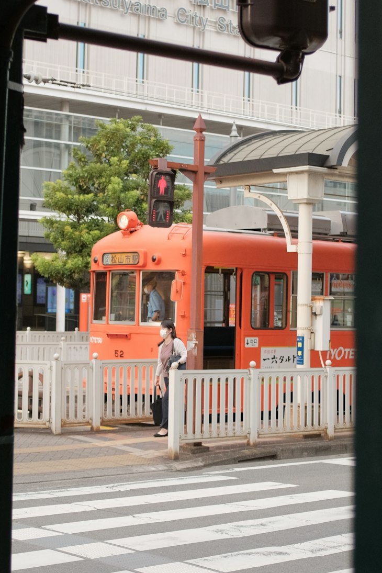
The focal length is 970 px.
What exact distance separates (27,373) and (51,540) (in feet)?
21.9

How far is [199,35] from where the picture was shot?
141 feet

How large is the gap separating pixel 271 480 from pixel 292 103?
3599cm

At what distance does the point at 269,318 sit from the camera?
16.9 meters

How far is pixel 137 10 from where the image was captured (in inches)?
1608

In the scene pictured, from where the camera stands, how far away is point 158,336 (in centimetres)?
1639

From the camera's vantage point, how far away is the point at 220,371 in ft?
44.7

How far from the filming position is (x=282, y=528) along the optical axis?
352 inches

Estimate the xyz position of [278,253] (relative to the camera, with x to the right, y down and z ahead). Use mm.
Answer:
(1540, -586, 17151)

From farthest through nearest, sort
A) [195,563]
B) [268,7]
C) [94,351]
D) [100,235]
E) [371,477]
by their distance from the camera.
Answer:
[100,235], [94,351], [195,563], [268,7], [371,477]

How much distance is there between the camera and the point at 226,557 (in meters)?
7.83

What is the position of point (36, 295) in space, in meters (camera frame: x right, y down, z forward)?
(-6.52, 0.37, 40.74)

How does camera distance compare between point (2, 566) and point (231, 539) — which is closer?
point (2, 566)

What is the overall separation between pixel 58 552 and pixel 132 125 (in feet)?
69.7

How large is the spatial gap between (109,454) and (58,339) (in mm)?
13187

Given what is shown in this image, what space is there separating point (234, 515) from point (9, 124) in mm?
7506

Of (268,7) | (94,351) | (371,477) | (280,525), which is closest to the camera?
(371,477)

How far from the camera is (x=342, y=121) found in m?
47.6

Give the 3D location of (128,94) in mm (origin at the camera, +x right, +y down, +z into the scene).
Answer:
(-2540, -7844, 39914)

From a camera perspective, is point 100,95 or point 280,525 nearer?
point 280,525

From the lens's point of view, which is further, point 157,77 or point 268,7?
point 157,77

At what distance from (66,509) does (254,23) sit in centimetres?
801

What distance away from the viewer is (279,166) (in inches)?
616
